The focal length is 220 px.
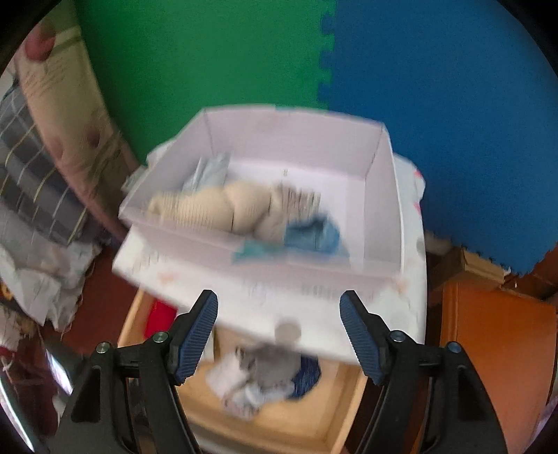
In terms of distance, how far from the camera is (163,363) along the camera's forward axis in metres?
0.060

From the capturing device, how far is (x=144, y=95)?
0.415 metres

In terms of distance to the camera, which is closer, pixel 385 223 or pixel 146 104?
pixel 385 223

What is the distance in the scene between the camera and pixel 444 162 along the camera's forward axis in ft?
1.176

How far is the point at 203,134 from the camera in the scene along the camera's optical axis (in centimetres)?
32.3

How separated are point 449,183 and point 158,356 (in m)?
0.592

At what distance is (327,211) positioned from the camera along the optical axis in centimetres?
32.2

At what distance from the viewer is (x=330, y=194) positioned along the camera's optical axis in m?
0.339

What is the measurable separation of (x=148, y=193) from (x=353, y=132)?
0.986 ft

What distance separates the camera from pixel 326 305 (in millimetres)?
236

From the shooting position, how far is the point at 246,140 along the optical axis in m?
0.340

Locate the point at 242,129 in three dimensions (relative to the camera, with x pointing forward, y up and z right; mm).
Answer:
(319, 177, -60)

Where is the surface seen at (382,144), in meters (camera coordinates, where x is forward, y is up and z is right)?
(0.268, 0.137, 0.150)

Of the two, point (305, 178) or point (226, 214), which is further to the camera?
point (305, 178)

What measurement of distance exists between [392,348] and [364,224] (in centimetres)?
26.4

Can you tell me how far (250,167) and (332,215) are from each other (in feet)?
0.555

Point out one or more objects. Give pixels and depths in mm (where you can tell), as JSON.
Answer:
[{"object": "blue roll", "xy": [314, 236]}, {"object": "pale box", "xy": [383, 196], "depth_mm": 246}, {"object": "beige roll", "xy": [209, 207], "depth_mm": 218}]

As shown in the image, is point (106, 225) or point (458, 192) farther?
point (106, 225)
